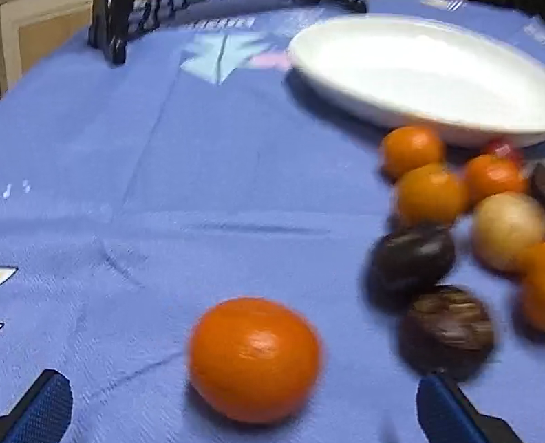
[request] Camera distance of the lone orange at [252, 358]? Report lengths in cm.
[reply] About 12.3 cm
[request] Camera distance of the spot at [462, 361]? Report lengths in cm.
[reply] About 14.3 cm
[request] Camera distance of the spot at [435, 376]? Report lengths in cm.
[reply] About 10.1 cm
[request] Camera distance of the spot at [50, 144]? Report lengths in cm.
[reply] About 29.4 cm
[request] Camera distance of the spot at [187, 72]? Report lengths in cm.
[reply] About 39.5 cm
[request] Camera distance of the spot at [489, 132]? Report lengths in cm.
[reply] About 24.2 cm
